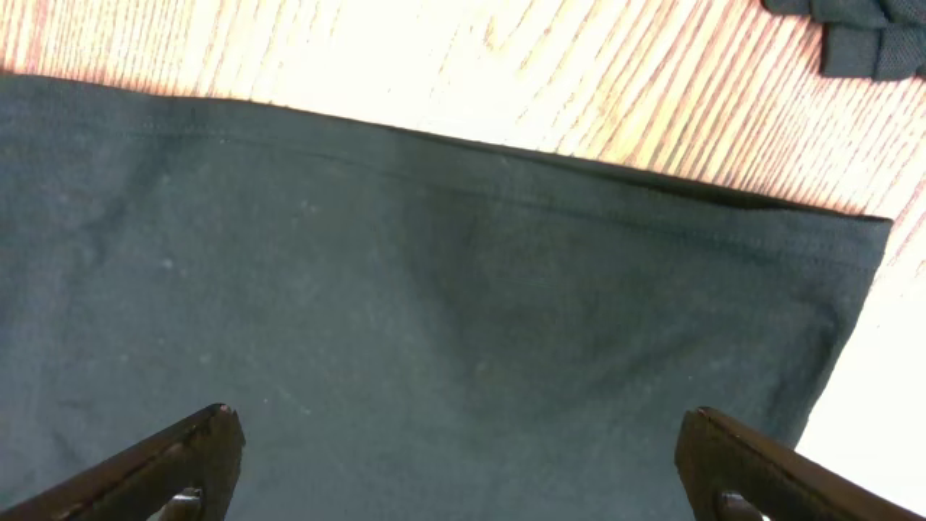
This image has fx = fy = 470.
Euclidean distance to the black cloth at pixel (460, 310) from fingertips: 11.2 centimetres
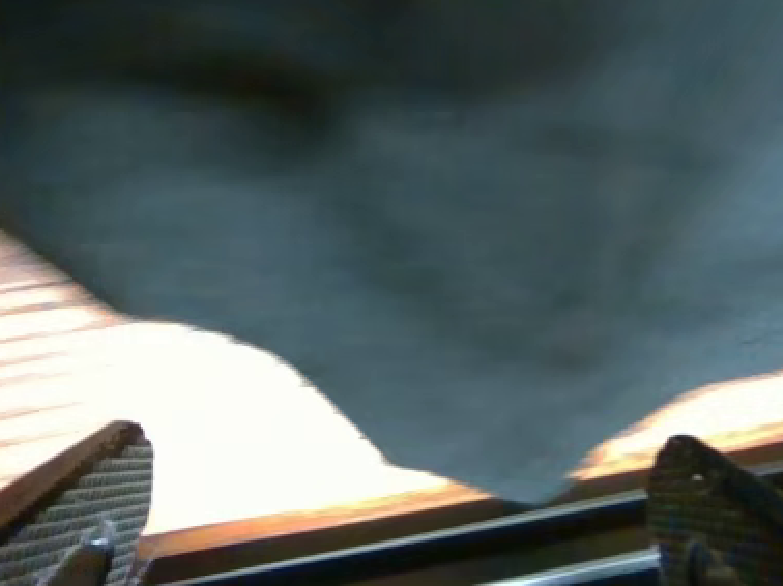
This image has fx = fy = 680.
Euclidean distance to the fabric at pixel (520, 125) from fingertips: 5.0 centimetres
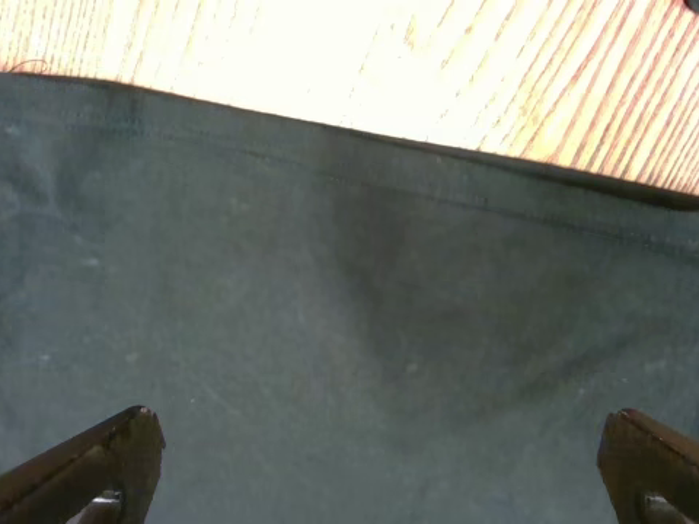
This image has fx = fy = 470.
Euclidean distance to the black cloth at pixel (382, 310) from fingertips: 11.2 centimetres
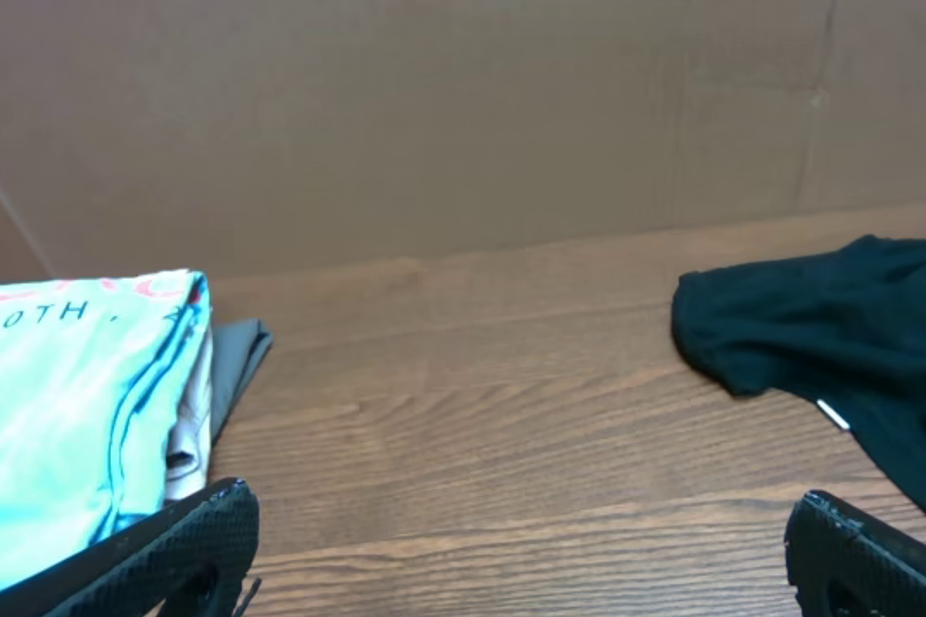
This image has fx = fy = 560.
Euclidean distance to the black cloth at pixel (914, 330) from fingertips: 42.5 centimetres
